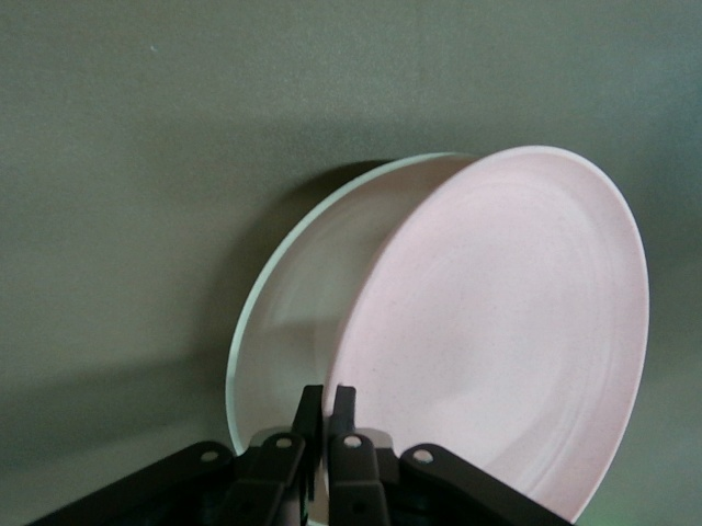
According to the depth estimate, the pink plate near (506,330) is 19 centimeters from the camera.
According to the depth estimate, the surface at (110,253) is 16 centimeters from the camera.
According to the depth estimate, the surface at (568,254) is 19 centimeters from the camera.
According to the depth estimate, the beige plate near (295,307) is 19 centimeters from the camera.
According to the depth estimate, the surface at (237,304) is 19 centimeters from the camera.
